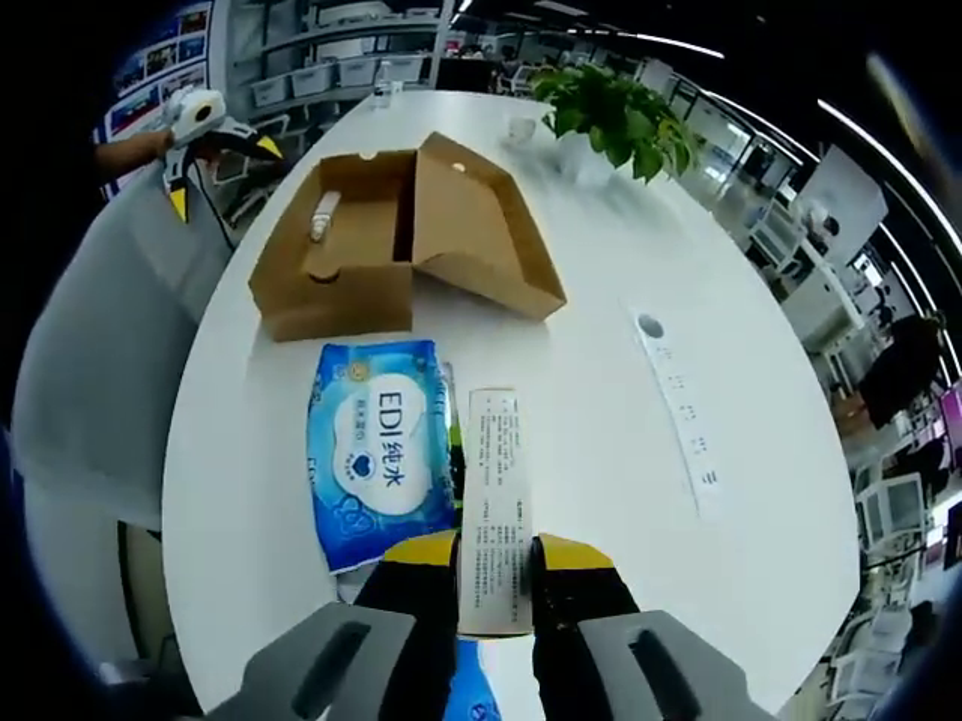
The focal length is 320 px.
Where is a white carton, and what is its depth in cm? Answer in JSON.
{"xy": [495, 503], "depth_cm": 11.7}
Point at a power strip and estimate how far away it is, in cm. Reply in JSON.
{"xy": [674, 403], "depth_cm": 34.1}
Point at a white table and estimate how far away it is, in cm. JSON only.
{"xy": [586, 391], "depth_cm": 32.3}
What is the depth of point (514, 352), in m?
0.329
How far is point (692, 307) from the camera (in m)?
0.449
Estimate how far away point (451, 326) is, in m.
0.329
